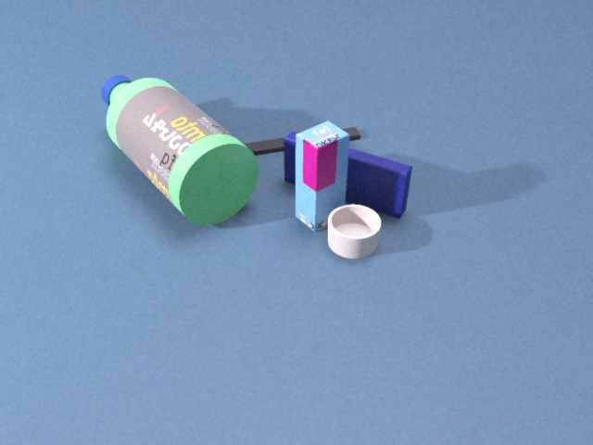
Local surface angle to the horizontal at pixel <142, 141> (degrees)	60
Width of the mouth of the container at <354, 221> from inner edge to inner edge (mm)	33
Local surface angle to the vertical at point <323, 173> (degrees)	0
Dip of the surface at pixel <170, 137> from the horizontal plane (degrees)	30
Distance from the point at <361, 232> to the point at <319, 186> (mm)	49
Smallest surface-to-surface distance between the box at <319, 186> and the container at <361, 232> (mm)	6
